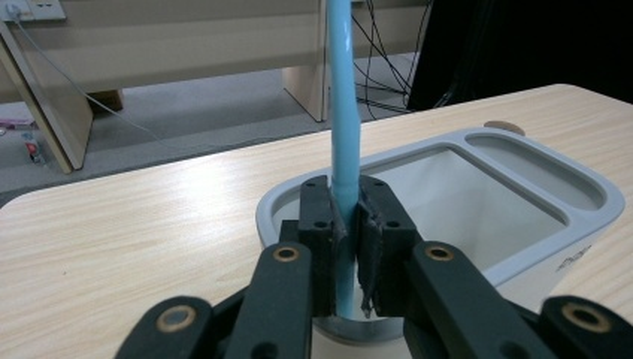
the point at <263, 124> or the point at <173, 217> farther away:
the point at <263, 124>
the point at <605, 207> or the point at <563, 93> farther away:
the point at <563, 93>
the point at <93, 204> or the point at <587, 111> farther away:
the point at <587, 111>
